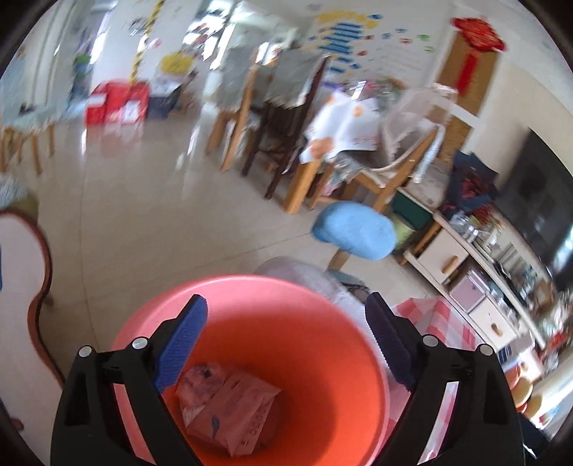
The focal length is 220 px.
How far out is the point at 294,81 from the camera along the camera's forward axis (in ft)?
3.01

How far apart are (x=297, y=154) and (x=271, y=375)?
1.16 m

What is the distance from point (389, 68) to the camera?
1.31 metres

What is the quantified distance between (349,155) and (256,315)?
122.8 centimetres

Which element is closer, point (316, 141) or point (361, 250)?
point (361, 250)

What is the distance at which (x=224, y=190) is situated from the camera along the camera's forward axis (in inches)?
52.14

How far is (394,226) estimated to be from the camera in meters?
1.40

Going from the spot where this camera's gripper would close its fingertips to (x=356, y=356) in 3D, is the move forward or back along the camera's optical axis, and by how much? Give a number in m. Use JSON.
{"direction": "forward", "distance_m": 0.054}

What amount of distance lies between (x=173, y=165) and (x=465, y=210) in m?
2.01

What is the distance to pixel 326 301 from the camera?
0.21 meters

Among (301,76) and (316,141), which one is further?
(316,141)

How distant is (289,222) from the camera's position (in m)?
1.29

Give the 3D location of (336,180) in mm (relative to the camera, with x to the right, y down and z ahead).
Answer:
(333, -384, 1444)

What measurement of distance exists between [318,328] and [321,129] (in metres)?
1.04

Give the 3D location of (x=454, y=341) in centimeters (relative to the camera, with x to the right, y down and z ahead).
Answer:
(33.4, 20.9, 30.8)

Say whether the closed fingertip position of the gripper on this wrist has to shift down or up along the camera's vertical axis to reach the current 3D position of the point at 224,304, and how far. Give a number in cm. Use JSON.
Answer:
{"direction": "down", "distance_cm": 3.0}

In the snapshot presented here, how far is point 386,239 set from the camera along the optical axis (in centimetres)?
58.3

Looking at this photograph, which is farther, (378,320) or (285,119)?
(285,119)

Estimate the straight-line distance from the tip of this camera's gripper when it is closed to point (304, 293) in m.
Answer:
0.08

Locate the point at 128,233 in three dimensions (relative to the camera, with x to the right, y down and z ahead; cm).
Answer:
(-69.7, -1.5, 78.2)

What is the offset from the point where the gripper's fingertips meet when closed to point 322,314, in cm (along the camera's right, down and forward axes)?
(3.5, 4.3, 7.8)

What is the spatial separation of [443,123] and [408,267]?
3.569 ft

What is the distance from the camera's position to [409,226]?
1.33 metres

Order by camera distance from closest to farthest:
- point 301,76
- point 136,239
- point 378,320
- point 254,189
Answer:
point 378,320
point 136,239
point 301,76
point 254,189

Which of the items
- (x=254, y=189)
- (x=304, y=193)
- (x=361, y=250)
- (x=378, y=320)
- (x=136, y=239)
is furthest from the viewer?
(x=254, y=189)

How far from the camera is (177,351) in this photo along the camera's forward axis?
72mm

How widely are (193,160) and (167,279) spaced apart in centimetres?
111.1
